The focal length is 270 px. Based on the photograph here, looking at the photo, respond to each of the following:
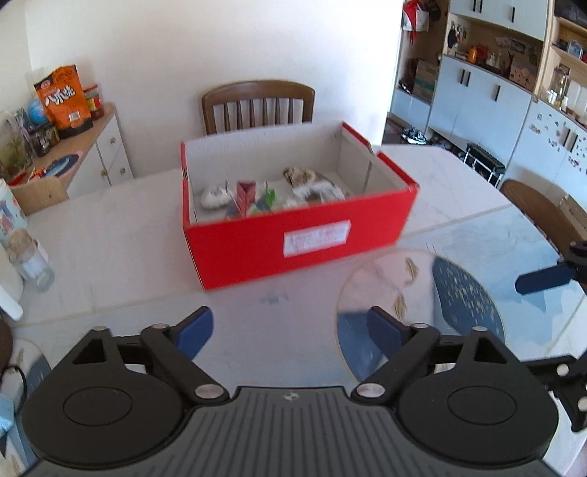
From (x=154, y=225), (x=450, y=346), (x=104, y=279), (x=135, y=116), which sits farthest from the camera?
(x=135, y=116)

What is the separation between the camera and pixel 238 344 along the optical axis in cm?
27.1

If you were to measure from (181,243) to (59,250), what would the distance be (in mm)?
253

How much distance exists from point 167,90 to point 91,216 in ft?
2.229

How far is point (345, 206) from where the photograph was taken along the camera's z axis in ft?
0.923

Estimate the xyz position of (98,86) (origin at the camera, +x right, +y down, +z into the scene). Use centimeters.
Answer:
(-71.5, -56.1, 69.0)

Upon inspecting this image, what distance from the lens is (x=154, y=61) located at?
0.736 metres

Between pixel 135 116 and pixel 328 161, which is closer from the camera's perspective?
pixel 328 161

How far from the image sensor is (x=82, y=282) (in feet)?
1.017

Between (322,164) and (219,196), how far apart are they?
0.637 feet

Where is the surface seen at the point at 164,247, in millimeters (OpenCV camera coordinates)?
(-186, 14, 364)

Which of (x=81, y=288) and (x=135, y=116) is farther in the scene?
(x=135, y=116)

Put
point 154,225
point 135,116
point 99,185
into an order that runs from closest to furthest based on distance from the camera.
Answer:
point 154,225, point 99,185, point 135,116

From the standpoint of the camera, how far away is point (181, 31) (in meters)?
0.700

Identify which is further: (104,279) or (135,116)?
(135,116)

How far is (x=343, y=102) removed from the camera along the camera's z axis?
118.2 cm

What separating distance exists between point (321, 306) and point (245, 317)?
89 mm

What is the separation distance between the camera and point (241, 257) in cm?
28.8

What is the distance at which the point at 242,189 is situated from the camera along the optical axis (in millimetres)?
335

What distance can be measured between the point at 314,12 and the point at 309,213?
1045mm

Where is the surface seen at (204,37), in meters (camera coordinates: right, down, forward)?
(-0.318, -0.732, 0.754)

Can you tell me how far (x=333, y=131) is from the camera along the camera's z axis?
441 mm

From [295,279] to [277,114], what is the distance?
926 mm
